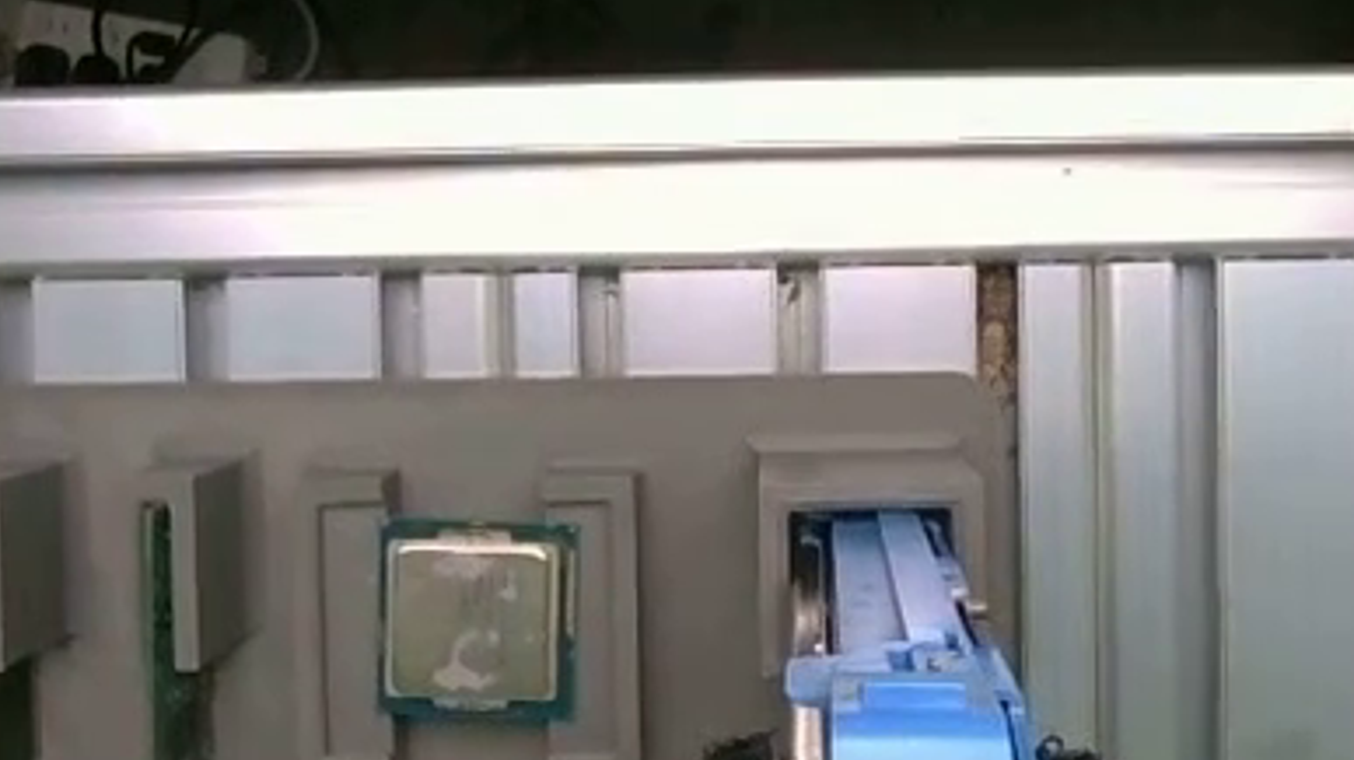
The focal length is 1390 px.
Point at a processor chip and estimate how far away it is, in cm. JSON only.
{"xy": [477, 593], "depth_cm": 25.5}
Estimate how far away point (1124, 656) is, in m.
0.276
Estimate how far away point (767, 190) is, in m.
0.274
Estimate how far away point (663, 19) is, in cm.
108.0
